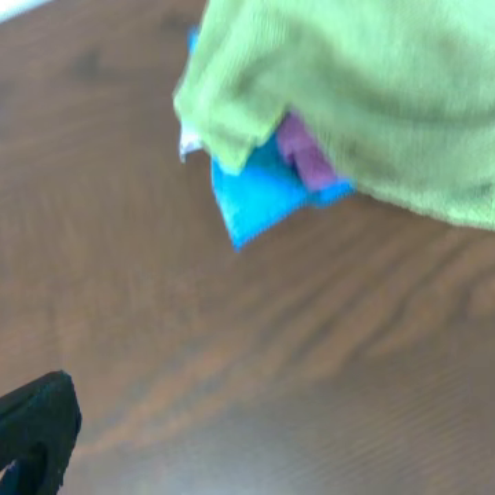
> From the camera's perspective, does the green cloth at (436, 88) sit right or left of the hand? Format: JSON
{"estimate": "right"}
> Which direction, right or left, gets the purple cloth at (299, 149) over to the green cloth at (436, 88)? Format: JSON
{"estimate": "right"}
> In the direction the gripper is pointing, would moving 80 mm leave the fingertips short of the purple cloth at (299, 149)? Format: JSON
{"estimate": true}
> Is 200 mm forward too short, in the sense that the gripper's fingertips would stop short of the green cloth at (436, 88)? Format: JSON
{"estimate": false}
